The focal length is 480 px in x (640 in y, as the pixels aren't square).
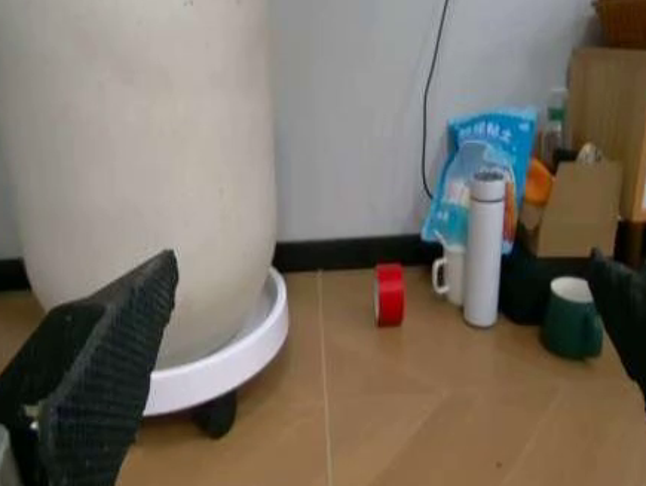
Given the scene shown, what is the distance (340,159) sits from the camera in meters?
1.139

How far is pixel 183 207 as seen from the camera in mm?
615

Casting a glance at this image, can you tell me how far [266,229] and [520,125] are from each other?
0.599 metres

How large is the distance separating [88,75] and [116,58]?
0.035m

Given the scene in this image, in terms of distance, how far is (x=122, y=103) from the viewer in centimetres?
56.7

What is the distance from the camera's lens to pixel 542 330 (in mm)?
915

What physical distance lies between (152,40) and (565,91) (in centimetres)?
86.4

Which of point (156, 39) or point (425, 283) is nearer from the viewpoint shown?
point (156, 39)

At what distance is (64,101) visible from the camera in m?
0.562

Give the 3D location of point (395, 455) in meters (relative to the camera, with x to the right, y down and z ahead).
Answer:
(0.104, 0.226, 0.672)

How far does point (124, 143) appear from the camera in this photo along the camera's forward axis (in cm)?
57.7

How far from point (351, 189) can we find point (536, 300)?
0.458m

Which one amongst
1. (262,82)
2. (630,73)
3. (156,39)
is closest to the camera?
(156,39)

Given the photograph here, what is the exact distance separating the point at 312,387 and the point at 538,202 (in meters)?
0.542

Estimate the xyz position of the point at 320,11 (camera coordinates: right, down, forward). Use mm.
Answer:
(-5, -383, 1069)

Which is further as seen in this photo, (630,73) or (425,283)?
(425,283)

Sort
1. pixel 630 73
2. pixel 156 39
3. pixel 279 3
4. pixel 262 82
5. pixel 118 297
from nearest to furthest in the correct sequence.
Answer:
pixel 118 297, pixel 156 39, pixel 262 82, pixel 630 73, pixel 279 3

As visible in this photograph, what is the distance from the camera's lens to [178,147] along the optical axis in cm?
59.8

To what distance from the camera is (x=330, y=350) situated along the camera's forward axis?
2.947 feet

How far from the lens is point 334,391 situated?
797 millimetres

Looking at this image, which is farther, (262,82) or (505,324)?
(505,324)

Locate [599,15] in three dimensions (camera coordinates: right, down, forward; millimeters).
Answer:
(598, -368, 1024)

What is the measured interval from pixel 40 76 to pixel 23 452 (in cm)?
58.9
